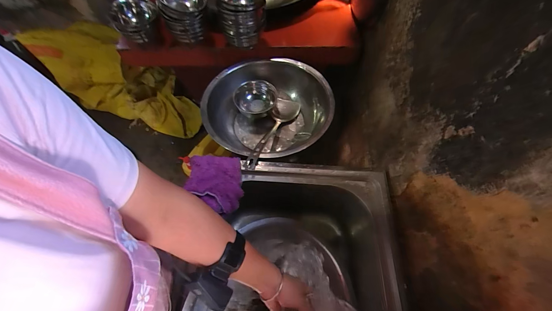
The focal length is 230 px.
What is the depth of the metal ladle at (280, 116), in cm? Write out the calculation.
Opposite edges: (288, 100), (253, 169)
Actual size ≈ 23.0 cm
Size in pixels = √((288 − 253)² + (169 − 100)²) = 77 px
Distance from the camera = focal length × actual size / size in pixels = 230 × 23.0 / 77 = 68.7 cm
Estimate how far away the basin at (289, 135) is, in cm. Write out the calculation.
Opposite edges: (200, 108), (334, 108)
Actual size ≈ 41.0 cm
Size in pixels = 334 − 200 = 134 px
Distance from the camera = focal length × actual size / size in pixels = 230 × 41.0 / 134 = 70.4 cm
